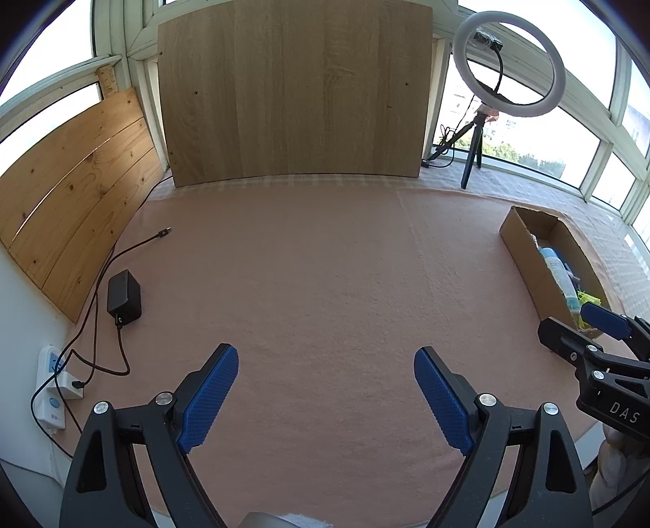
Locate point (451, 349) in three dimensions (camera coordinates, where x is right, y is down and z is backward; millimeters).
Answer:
(147, 85, -260)

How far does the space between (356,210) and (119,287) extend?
39.2 centimetres

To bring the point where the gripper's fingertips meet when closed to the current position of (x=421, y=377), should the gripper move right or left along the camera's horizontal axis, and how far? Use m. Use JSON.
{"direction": "right", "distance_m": 0.044}

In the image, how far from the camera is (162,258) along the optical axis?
1.115 ft

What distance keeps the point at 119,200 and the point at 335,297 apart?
1.579 ft

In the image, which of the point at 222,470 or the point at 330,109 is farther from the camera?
the point at 330,109

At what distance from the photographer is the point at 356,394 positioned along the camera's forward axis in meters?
0.232

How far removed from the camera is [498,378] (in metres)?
0.232

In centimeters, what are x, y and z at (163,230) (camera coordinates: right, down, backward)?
(-30.1, -8.7, -38.4)

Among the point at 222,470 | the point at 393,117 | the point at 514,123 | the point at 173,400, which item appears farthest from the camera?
the point at 514,123

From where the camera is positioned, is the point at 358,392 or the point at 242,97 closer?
the point at 358,392

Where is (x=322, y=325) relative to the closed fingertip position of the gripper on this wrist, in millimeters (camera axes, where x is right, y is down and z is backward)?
(-5, 21, -150)

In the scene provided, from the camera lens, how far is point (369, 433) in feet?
0.675

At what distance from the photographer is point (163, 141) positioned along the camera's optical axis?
49.1 cm

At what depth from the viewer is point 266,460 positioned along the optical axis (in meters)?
0.186

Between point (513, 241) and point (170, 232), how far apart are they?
61.2 centimetres

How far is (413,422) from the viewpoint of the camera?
8.30 inches

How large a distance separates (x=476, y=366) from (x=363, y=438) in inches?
6.13

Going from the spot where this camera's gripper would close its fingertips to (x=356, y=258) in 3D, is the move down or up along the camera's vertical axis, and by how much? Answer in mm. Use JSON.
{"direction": "up", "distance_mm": 60}

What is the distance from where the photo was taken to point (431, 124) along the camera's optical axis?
486 mm

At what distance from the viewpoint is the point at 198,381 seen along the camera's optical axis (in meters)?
0.078

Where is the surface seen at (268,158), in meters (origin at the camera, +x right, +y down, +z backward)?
(-0.119, -0.243, -0.461)

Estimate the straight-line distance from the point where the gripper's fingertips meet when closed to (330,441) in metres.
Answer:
0.141

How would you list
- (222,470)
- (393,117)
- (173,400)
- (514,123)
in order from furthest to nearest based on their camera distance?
(514,123)
(393,117)
(222,470)
(173,400)

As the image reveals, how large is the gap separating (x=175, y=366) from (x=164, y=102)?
50.8 cm

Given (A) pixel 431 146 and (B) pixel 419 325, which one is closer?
(B) pixel 419 325

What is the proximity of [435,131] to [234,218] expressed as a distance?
0.516 m
